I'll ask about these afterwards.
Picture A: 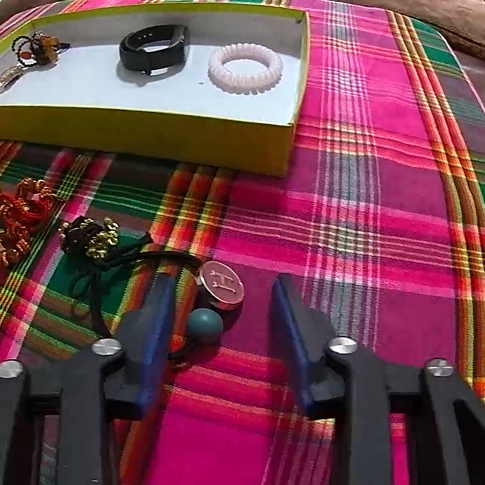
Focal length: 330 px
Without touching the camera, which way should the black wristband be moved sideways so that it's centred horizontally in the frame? right
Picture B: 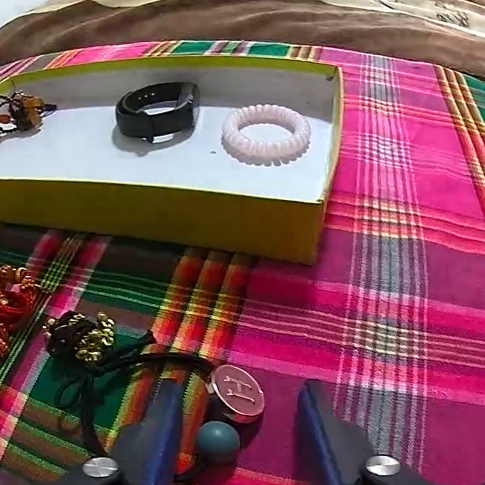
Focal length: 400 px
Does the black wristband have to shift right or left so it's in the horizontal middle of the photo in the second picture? right
